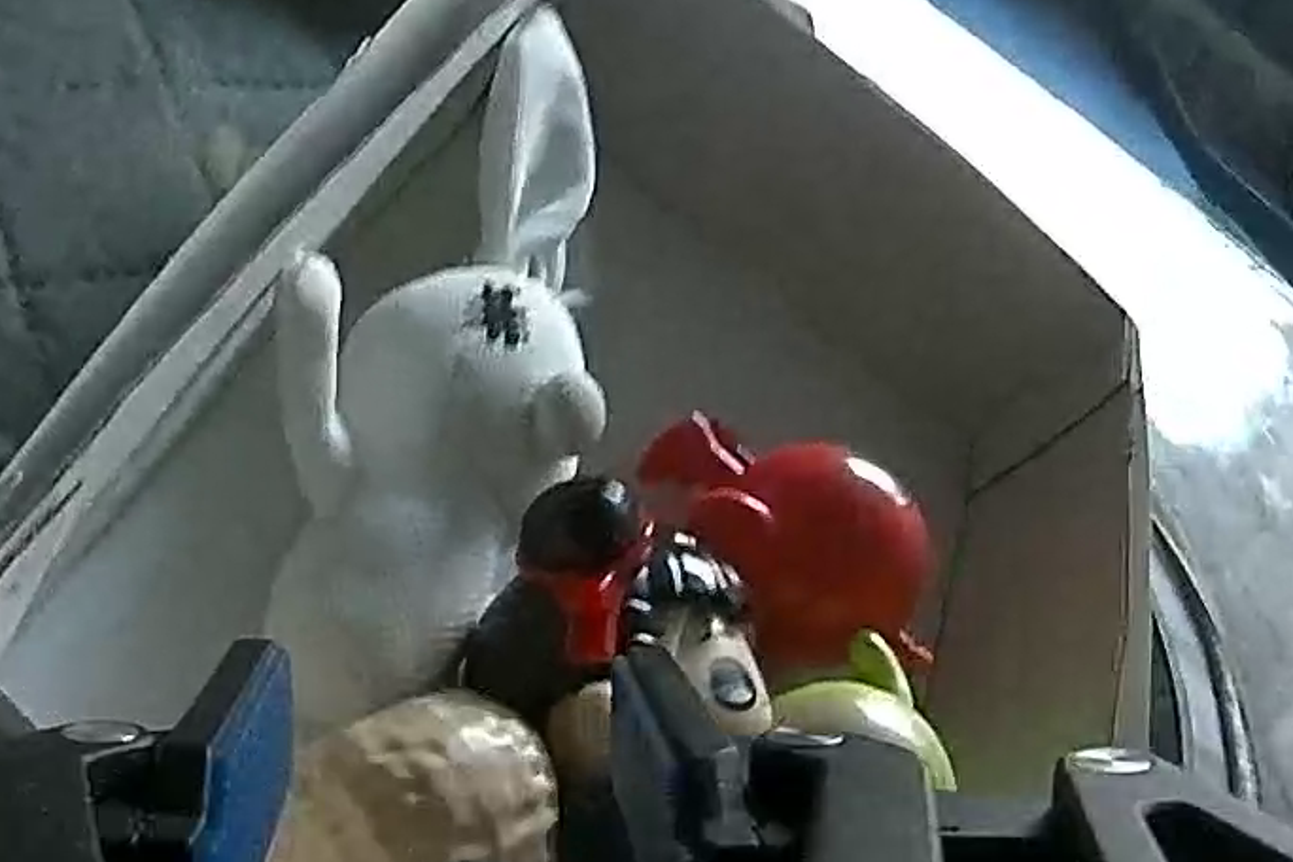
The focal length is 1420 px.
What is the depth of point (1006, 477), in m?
0.369
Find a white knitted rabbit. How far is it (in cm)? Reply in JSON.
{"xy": [450, 403], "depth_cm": 24.9}
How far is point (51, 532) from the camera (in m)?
0.185
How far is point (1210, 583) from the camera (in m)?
0.437
